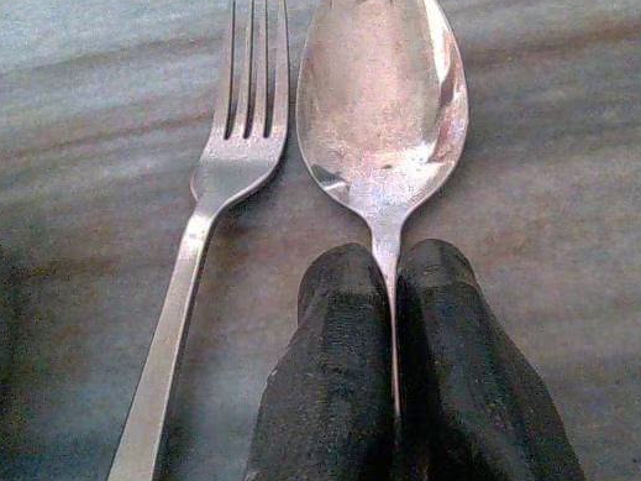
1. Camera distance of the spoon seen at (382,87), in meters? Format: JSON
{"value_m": 0.125}
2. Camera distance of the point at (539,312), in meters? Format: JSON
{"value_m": 0.089}
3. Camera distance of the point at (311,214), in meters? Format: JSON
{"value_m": 0.112}
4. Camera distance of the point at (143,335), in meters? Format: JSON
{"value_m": 0.106}
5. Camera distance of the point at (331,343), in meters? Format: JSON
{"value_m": 0.067}
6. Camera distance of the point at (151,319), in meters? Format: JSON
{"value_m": 0.107}
